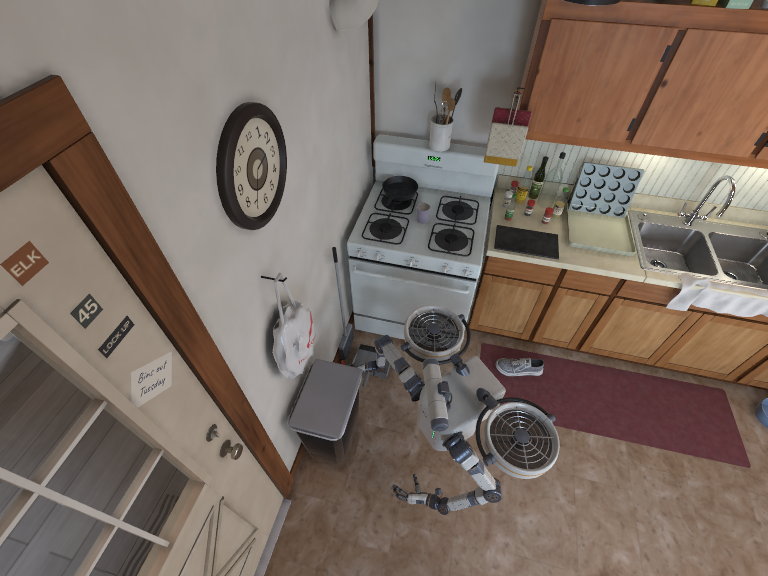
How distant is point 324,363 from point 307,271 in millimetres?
511

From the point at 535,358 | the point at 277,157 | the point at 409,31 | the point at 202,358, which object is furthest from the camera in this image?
the point at 535,358

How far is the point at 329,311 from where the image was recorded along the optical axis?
2349mm

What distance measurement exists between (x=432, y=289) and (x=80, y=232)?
181.0 cm

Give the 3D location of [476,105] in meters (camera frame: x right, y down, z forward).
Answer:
(0.516, -1.017, 2.238)

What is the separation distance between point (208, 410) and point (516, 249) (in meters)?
1.668

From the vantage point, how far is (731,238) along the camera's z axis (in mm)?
2271

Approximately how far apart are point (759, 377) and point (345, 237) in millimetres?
2624

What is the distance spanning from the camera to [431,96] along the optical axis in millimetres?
2264

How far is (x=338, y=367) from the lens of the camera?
6.765ft

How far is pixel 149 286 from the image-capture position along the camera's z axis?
2.929 feet

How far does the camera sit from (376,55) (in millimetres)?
2177

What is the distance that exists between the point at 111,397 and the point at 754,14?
7.772 feet

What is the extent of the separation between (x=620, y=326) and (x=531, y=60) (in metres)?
1.577

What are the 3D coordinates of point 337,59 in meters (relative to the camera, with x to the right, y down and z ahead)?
(-0.203, -0.996, 1.750)

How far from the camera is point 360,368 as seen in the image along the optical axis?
2270mm

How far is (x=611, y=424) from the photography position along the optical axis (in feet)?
7.988

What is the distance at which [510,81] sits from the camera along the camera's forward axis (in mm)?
2105

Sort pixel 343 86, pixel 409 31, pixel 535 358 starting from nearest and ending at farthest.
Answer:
1. pixel 343 86
2. pixel 409 31
3. pixel 535 358

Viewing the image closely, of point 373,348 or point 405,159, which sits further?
point 373,348

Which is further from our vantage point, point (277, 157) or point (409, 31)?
point (409, 31)

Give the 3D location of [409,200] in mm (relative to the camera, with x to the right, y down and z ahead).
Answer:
(158, -542, 2488)
